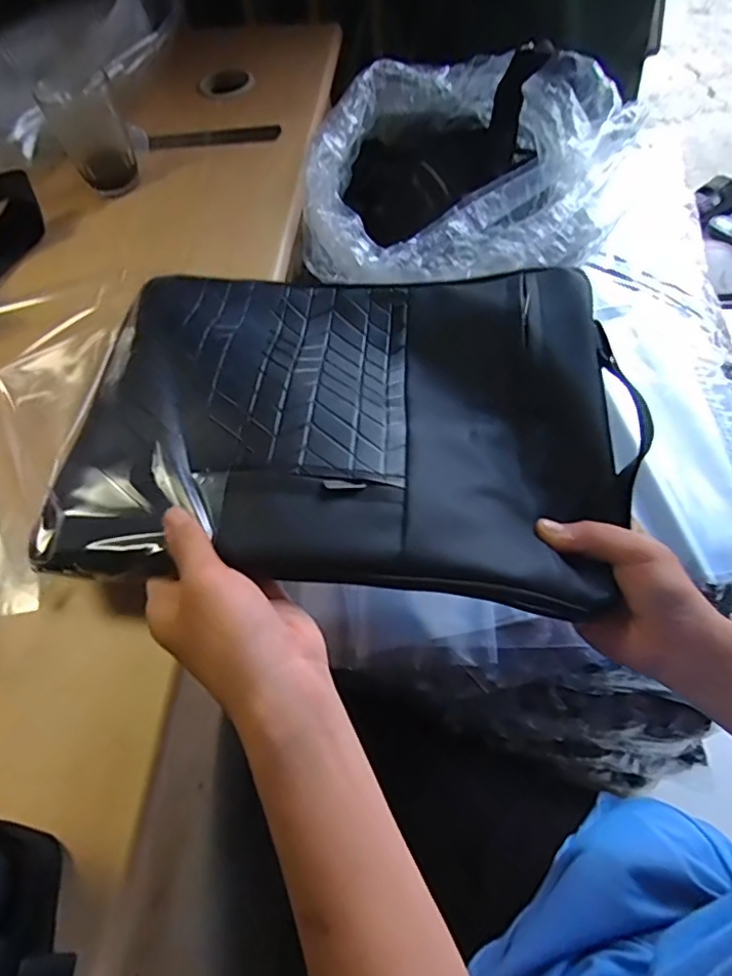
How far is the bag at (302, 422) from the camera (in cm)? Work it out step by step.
Endpoints: (92, 398), (652, 447)
True size ~ 38.2 cm
Size in the image = sqrt((652 - 92)**2 + (447 - 398)**2) = 562 px
Focal length ~ 580 px
Distance = focal length * true size / size in the image = 580 * 38.2 / 562 = 39.4 cm
